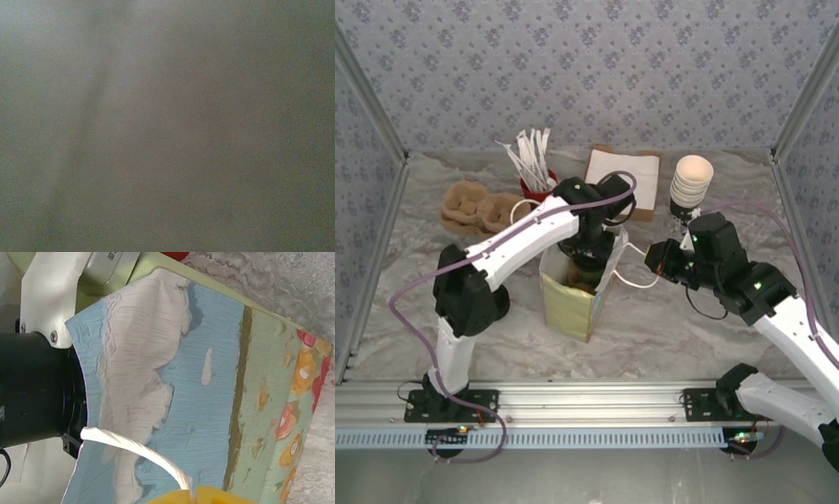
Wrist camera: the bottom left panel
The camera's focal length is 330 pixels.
Between the surface at [177, 254] and the paper bag located at [213, 387], the one more in the foreground is the paper bag located at [213, 387].
The depth of the surface at [78, 298] exceeds that of the surface at [110, 379] by 3.8 centimetres.
In the depth comparison of the surface at [124, 382] and the surface at [124, 271], the closer one is the surface at [124, 382].
Seen from the camera, the surface at [180, 394] lies at a depth of 16.7 centimetres.
The actual distance between the surface at [124, 271] and the paper bag located at [213, 387] is close to 7.8 centimetres.
